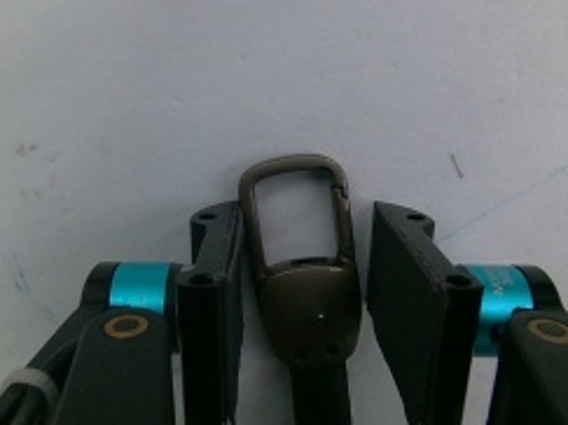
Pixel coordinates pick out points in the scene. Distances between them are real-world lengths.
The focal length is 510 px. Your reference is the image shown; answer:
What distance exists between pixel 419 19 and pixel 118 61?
5.9 cm

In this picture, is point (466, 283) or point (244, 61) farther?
point (244, 61)

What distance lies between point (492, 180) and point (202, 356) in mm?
73

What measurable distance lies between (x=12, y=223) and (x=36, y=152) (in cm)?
1.6

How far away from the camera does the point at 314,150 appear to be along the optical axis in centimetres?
10.5

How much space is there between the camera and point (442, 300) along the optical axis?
67 millimetres

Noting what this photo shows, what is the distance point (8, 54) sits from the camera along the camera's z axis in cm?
9.7

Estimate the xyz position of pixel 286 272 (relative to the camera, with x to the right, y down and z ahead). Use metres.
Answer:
(0.000, 0.011, 0.091)

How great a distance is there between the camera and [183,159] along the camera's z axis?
10.4 cm

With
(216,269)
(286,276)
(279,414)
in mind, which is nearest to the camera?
(216,269)

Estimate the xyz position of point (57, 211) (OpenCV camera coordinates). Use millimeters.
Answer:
(-48, 0, 105)

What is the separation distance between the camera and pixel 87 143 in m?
0.102

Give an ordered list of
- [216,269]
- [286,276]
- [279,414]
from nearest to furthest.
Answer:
1. [216,269]
2. [286,276]
3. [279,414]

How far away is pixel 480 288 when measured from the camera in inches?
2.60

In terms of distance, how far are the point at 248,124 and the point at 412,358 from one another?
2.15 inches

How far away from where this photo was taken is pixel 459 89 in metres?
0.103

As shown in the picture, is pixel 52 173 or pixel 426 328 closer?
pixel 426 328

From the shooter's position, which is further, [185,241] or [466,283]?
[185,241]

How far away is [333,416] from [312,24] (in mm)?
74

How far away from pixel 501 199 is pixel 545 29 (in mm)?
34

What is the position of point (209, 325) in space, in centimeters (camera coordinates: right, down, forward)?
(-1.0, 1.5, 6.6)

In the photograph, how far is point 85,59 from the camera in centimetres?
9.8

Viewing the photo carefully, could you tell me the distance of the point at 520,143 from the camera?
0.348 ft
